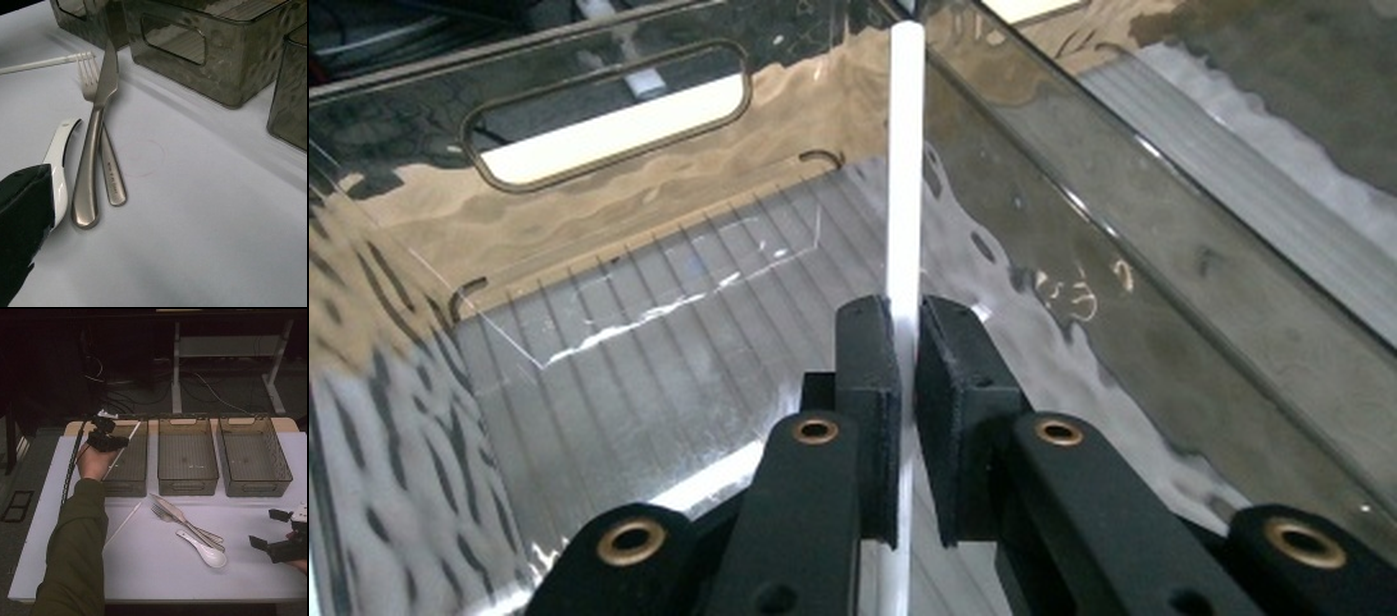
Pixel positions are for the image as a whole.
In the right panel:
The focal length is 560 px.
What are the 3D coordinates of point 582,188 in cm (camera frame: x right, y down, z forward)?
(-8.9, -4.0, 18.3)

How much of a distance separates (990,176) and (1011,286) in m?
0.03

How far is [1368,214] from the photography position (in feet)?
0.78

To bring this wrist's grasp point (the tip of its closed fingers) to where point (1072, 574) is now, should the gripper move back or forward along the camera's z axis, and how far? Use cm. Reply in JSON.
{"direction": "back", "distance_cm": 5.9}

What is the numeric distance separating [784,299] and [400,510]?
118mm

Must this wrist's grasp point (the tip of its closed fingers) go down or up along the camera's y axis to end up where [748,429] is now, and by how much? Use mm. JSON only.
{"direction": "down", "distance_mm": 30}

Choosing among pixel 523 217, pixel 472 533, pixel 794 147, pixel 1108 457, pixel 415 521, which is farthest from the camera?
pixel 794 147

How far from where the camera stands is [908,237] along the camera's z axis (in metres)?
0.11

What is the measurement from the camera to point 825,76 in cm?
19.5

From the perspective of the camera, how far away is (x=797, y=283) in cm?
19.8

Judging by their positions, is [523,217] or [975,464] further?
[523,217]

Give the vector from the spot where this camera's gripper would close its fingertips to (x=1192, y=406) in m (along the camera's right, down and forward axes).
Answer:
(0.068, 0.015, 0.013)

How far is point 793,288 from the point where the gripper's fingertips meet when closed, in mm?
90

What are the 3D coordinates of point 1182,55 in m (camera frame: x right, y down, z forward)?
(0.172, -0.132, 0.289)

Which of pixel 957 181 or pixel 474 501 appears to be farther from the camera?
pixel 957 181

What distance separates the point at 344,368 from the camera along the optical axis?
0.345 ft

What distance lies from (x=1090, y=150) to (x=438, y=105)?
0.17m

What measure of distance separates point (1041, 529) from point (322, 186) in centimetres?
17.4

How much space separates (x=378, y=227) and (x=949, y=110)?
161 mm

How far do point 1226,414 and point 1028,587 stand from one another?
0.262ft

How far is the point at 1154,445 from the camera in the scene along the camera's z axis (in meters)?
0.14

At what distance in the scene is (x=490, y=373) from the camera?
173 mm

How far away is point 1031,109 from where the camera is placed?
16.8cm

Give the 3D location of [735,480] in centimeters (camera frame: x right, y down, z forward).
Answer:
(-3.4, 5.1, 16.3)

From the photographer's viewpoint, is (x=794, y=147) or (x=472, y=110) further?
(x=794, y=147)

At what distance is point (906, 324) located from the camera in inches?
4.29

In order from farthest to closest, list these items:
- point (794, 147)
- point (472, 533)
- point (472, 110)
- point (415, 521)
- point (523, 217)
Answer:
point (794, 147) → point (523, 217) → point (472, 110) → point (472, 533) → point (415, 521)
